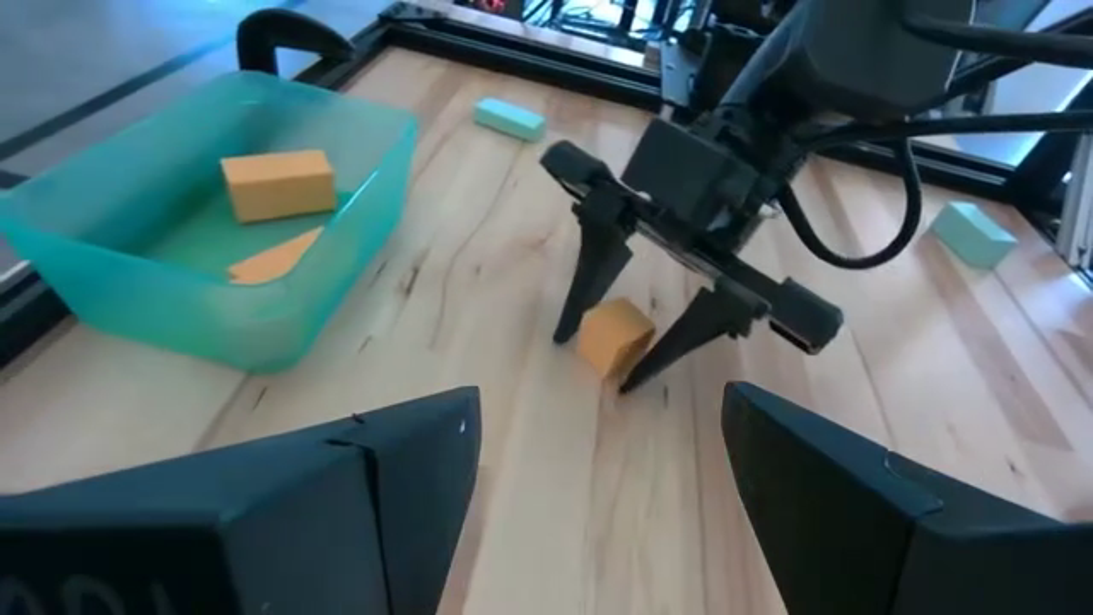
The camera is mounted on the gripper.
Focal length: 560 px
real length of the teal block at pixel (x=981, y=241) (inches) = 2.6
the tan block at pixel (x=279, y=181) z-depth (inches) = 13.2
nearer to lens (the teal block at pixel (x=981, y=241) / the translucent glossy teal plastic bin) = translucent glossy teal plastic bin
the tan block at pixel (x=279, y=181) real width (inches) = 1.6
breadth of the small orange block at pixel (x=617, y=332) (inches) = 1.6
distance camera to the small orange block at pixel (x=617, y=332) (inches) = 11.9
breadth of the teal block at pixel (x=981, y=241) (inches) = 1.7
